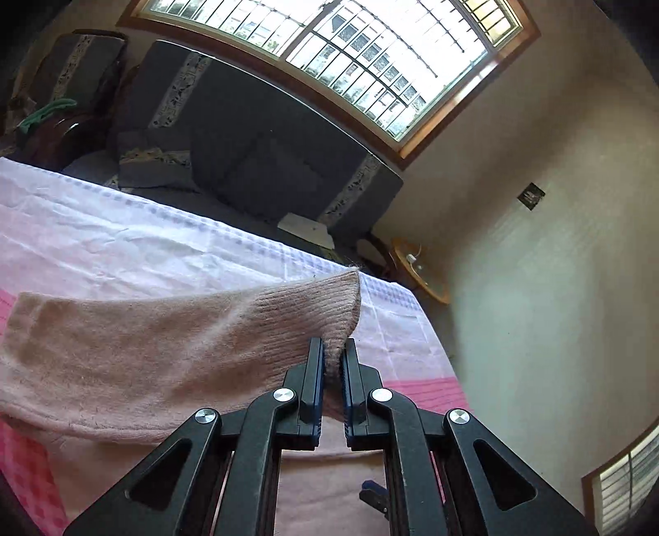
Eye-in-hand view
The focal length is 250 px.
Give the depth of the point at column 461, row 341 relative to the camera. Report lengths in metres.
~1.606m

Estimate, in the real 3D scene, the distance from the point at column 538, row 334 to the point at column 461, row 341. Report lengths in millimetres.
~582mm

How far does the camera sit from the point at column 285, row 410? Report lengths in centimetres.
~7.2cm

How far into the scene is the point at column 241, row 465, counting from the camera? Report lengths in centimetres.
~4.7cm

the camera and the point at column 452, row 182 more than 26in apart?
yes

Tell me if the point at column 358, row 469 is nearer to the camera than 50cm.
yes

